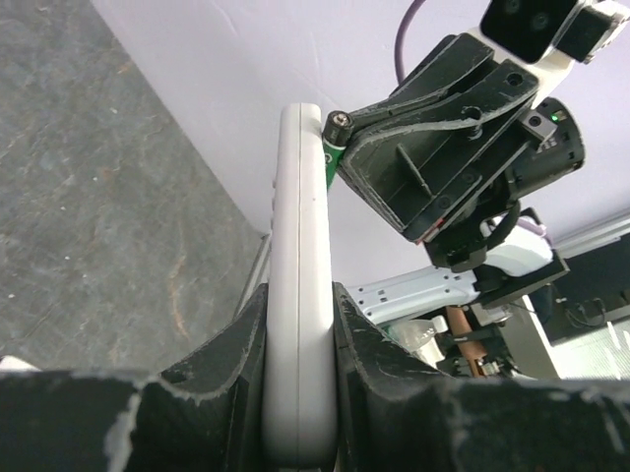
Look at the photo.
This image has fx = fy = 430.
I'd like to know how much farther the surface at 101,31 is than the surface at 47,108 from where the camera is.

17.4 centimetres more distance.

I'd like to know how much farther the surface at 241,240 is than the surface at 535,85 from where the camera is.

55.5 centimetres more distance.

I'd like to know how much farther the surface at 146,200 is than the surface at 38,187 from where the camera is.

14.8 centimetres more distance.

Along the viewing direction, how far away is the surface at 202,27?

About 70.4 centimetres from the camera.

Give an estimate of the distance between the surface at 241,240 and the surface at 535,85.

Straight line: 61.0 centimetres.

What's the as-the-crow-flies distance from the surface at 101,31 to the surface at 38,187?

They're about 36.0 centimetres apart.

